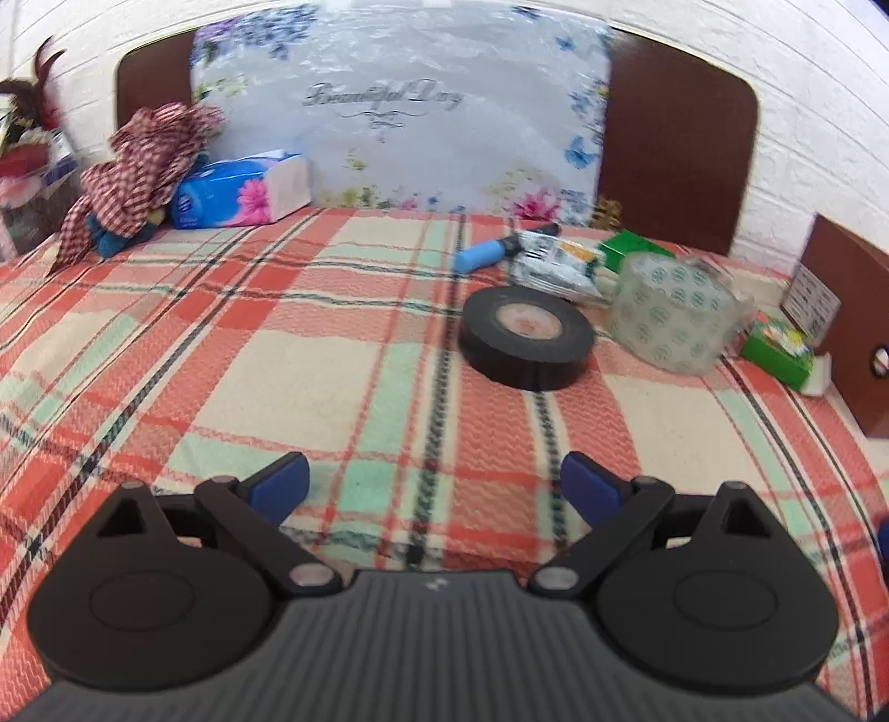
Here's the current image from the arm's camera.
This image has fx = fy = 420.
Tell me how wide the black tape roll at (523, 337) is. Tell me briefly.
Probably around 2.6 in.
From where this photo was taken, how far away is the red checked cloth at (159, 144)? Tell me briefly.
Roughly 12.1 in from the viewpoint.
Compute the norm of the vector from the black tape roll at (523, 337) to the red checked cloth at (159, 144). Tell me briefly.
Best guess: 15.5 in.
